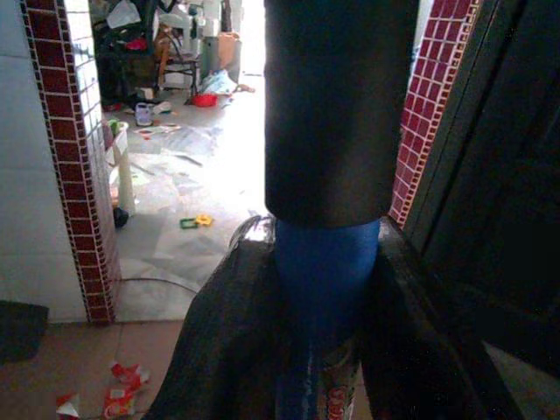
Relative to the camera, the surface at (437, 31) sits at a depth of 969 millimetres.
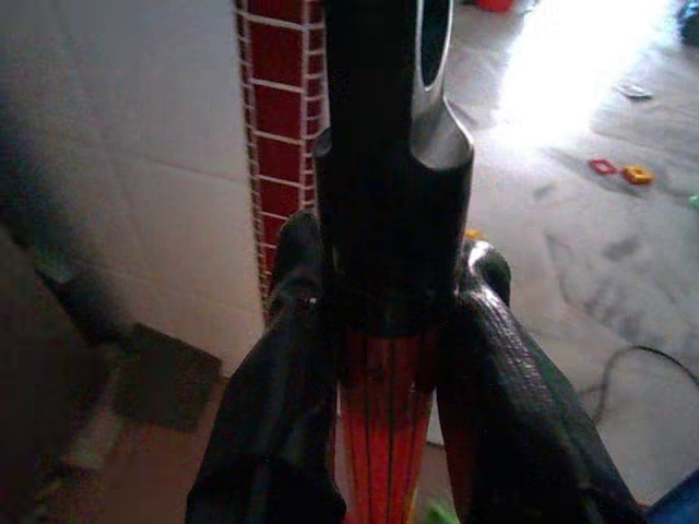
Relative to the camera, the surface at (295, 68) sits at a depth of 362 millimetres.
